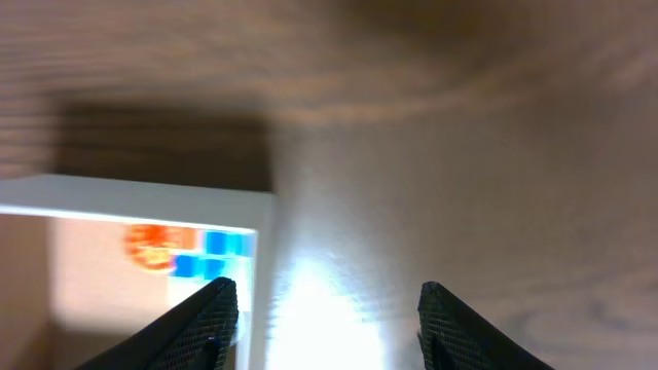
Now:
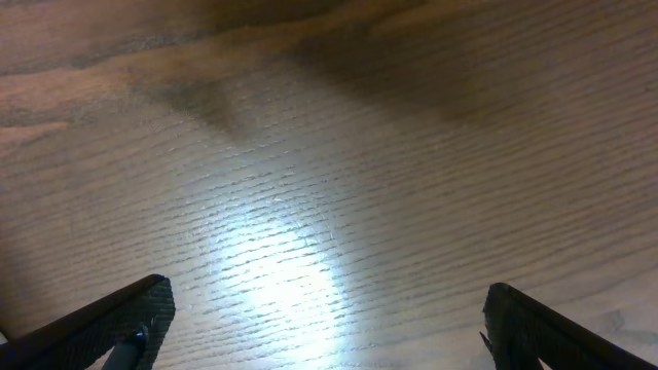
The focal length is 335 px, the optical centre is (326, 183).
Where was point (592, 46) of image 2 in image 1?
[580, 132]
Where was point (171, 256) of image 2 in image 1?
[328, 222]
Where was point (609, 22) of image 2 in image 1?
[588, 121]
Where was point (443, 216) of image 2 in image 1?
[492, 219]
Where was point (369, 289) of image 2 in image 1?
[442, 261]
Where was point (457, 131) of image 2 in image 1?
[503, 169]
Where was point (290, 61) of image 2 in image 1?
[418, 120]
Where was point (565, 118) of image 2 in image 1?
[566, 169]
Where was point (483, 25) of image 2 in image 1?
[521, 114]
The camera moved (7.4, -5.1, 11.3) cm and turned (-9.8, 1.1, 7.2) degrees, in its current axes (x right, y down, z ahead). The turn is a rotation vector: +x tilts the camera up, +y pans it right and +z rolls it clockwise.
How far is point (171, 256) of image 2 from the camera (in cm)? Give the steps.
Match in image 1: (328, 222)
Lens distortion: small
Without the rotation = (328, 222) rotated by (9.8, -1.1, -7.2) degrees = (323, 165)
Shift in x = 323 − 171 = 152 px
Pixels from centre = 323 − 326 = -3 px
Depth = (focal length × move right − pixels from centre × move ahead) ÷ shift = (335 × 7.4 − (-3) × 11.3) ÷ 152 = (2479 − (-33.9)) ÷ 152 = 2512.9 ÷ 152 = 16.5 cm
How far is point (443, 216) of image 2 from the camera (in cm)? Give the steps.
Match in image 1: (492, 219)
Lens distortion: small
Without the rotation = (492, 219) rotated by (9.8, -1.1, -7.2) degrees = (484, 141)
Shift in y = 141 − 216 = -75 px
Pixels from centre = 141 − 183 = -42 px
Depth = (focal length × move down − pixels from centre × move ahead) ÷ shift = (335 × (-5.1) − (-42) × 11.3) ÷ (-75) = (-1708.5 − (-474.6)) ÷ (-75) = -1233.9 ÷ (-75) = 16.5 cm
